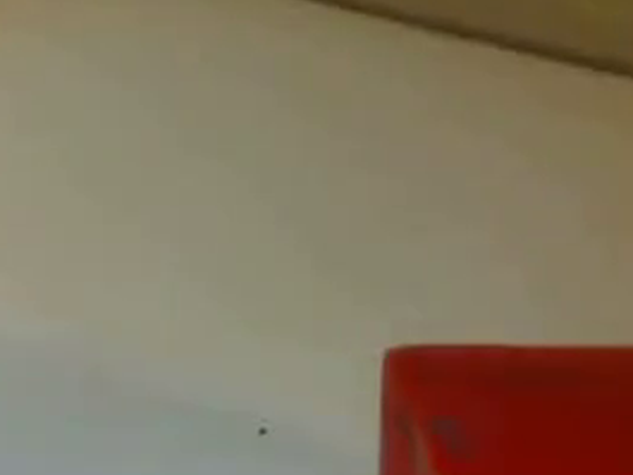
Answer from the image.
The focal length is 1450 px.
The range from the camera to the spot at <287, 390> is 36.1 cm.
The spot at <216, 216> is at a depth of 33.4 cm.
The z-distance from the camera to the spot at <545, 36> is 28.5 cm.
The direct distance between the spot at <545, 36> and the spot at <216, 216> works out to 8.7 cm.
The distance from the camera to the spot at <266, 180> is 32.4 cm.
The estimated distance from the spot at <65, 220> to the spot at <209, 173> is 4.4 cm.
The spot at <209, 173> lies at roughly 32.7 cm from the camera.
